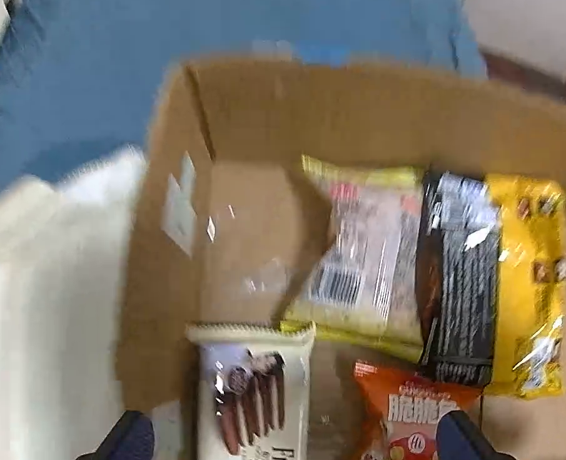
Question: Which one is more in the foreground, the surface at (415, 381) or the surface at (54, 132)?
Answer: surface at (415, 381)

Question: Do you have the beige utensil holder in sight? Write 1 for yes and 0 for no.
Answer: 0

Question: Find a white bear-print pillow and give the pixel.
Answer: not visible

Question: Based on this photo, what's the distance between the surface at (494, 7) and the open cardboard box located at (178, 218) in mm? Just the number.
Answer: 1871

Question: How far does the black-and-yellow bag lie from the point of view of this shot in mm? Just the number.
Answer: 217

